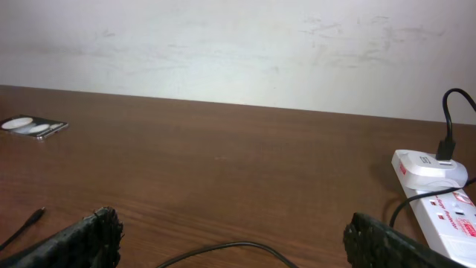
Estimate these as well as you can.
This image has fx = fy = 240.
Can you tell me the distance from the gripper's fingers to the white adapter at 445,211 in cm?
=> Approx. 31.5 cm
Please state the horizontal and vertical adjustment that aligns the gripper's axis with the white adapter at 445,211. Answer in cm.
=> Right: 24.6 cm / down: 13.0 cm
